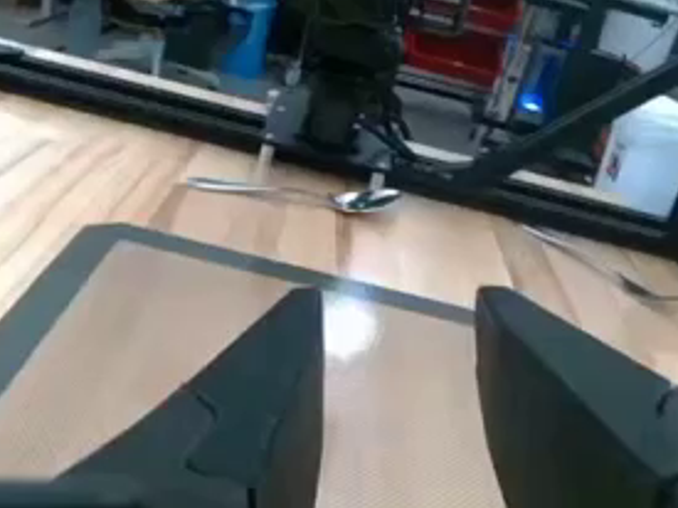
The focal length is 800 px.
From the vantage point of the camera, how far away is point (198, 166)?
0.694m

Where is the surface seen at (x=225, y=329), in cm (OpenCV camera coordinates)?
(-6.6, 4.3, 46.8)

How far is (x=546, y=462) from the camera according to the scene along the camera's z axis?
0.083m

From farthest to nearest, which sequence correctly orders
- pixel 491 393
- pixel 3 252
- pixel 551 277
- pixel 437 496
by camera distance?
pixel 551 277, pixel 3 252, pixel 437 496, pixel 491 393

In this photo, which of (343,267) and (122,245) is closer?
(122,245)

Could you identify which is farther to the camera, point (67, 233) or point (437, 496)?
point (67, 233)

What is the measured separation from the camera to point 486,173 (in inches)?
30.69

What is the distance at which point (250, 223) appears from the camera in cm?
61.3

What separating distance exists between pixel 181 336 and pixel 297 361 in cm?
37.7

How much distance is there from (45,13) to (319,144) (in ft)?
10.361

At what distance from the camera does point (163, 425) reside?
6.8cm

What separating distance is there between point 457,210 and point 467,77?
389.0 cm

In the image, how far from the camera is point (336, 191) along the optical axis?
2.375 ft

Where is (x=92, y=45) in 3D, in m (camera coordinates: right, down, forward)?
(-0.744, -0.628, 2.355)

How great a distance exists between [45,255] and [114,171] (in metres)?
0.160

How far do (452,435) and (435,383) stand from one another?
0.046 metres

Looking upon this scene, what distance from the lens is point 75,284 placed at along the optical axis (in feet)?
1.535

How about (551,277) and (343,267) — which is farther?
(551,277)

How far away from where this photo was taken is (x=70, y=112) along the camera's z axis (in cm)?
73.6

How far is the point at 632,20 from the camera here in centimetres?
382.2

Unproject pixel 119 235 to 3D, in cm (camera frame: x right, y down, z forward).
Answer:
(-14.9, -1.3, 54.0)

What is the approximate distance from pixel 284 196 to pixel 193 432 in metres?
0.616

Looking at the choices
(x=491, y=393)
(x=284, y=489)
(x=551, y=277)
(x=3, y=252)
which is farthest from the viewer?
(x=551, y=277)
